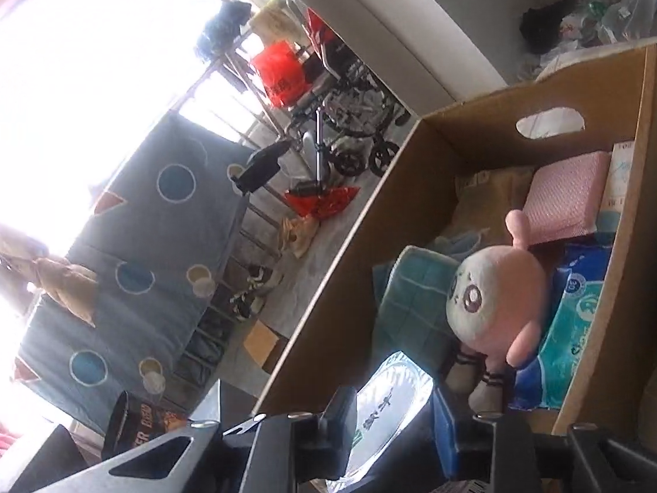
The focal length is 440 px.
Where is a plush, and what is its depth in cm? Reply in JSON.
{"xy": [495, 307], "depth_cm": 30.6}
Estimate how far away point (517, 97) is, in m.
0.39
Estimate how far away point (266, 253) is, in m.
2.45
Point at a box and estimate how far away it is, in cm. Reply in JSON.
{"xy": [264, 344], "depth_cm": 151.7}
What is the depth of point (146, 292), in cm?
206.6
